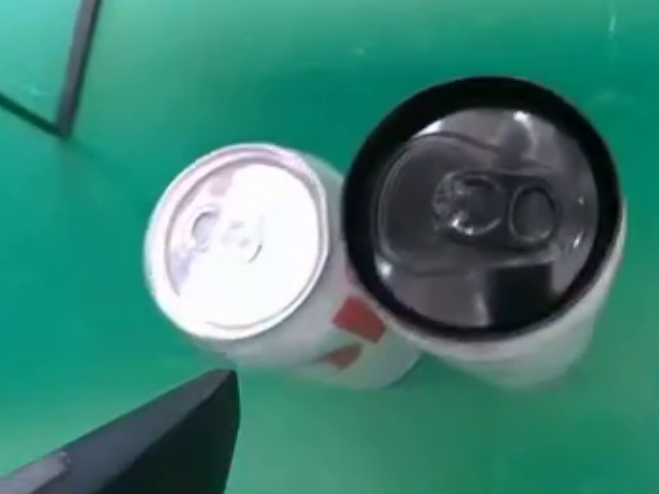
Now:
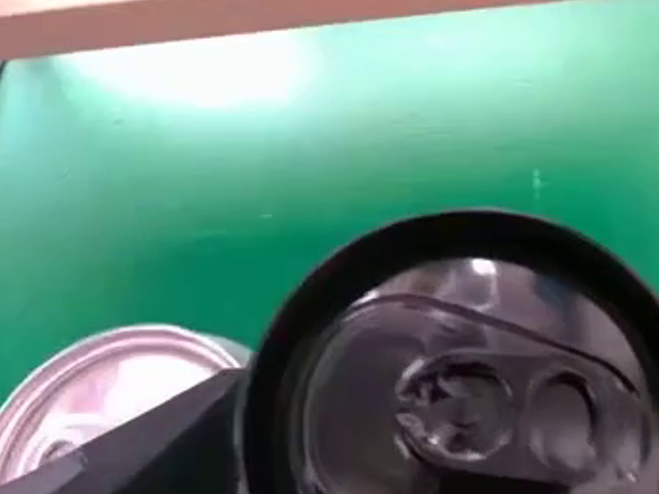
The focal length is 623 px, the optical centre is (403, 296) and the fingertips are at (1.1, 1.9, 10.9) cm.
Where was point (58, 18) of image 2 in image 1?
out of view
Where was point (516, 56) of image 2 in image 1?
out of view
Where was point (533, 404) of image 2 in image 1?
[516, 204]
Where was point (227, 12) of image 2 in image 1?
out of view
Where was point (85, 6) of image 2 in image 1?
out of view
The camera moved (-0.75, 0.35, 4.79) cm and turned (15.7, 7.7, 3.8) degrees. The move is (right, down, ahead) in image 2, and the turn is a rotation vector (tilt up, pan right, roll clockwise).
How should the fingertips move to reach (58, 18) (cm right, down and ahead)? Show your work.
In image 1: out of view, so can't triangulate
Depth ≈ 12.9 cm
Right of the camera ≈ -7.2 cm
Down from the camera ≈ -5.9 cm
Offset = (right, down, depth) − fingertips = (-7.2, -5.9, 12.9) − (1.1, 1.9, 10.9) = (-8.3, -7.8, 2.0) cm
If I closed now, would that point be between the fingertips? no
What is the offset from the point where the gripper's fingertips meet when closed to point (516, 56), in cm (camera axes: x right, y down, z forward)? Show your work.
In image 1: out of view, so can't triangulate
Depth ≈ 29.9 cm
Right of the camera = (x − centre x) × depth / focal length = (516 − 403) × 29.9 / 623 = 5.4 cm
Down from the camera = (y − centre y) × depth / focal length = (56 − 296) × 29.9 / 623 = -11.5 cm
Offset = (right, down, depth) − fingertips = (5.4, -11.5, 29.9) − (1.1, 1.9, 10.9) = (4.3, -13.4, 19.0) cm
If I closed now, would that point be between the fingertips? no
